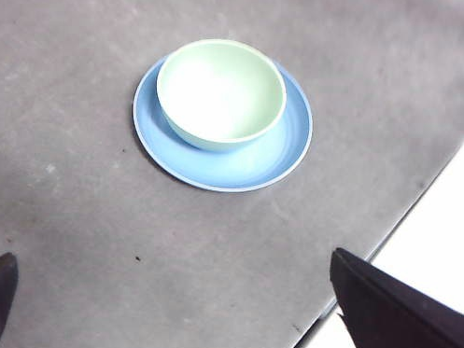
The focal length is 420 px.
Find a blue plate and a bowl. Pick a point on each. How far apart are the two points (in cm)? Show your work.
Blue plate: at (253, 167), depth ≈ 45.4 cm
Bowl: at (221, 95), depth ≈ 51.2 cm
Gap in the image plane ≈ 9.1 cm
Depth gap = 51.2 - 45.4 = 5.8 cm
Distance = √(gap in the image plane² + depth gap²) = √(9.1² + 5.8²) = 10.8 cm
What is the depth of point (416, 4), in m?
0.617
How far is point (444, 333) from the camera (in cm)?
7.6
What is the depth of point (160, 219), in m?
0.425
